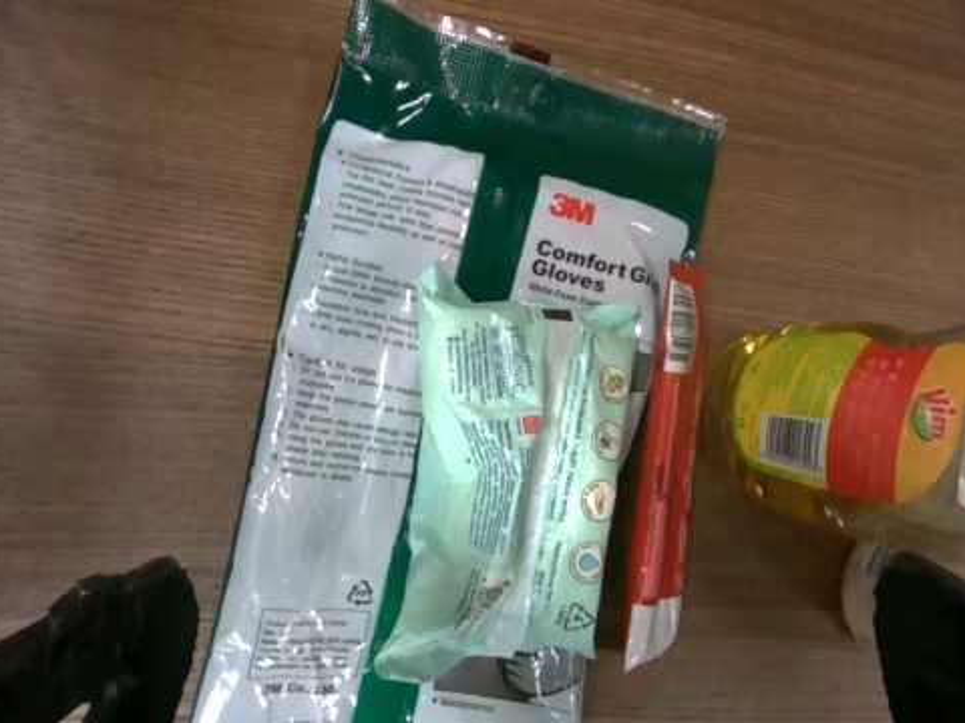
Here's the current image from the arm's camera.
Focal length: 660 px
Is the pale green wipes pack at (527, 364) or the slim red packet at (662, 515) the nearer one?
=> The pale green wipes pack, it seems.
